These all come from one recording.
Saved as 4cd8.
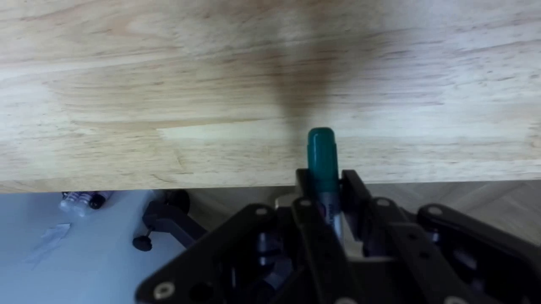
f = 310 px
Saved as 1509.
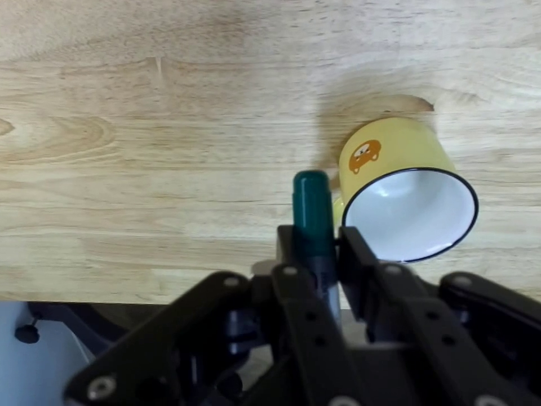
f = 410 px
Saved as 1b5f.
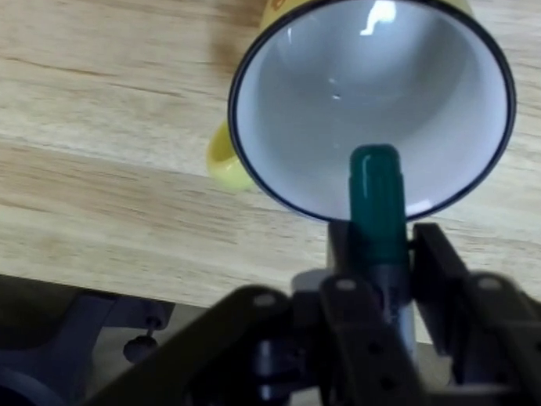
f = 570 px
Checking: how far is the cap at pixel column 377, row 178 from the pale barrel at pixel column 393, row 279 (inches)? 1.2 in.
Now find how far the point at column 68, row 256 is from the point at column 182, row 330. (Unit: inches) 12.0 in.
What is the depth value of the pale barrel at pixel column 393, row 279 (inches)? 6.2 in.
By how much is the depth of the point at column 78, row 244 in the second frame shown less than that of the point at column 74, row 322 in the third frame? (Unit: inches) 31.8 in.
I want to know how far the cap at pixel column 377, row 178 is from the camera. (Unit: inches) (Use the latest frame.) 6.5 in.
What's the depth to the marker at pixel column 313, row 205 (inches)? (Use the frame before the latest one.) 6.5 in.
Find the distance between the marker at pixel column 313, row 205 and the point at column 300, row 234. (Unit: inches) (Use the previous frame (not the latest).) 0.5 in.
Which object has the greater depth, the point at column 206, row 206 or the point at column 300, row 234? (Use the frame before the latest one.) The point at column 206, row 206.
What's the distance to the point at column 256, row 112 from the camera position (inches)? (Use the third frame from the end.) 8.8 in.
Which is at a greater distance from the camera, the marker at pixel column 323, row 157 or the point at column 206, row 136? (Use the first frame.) The point at column 206, row 136.
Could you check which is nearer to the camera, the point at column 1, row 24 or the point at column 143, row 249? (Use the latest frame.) The point at column 1, row 24.
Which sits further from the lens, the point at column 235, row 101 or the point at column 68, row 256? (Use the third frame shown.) The point at column 68, row 256.
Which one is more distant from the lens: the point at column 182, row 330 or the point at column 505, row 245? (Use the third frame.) The point at column 505, row 245.
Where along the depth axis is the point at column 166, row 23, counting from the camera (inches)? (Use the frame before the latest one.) 12.2 in.
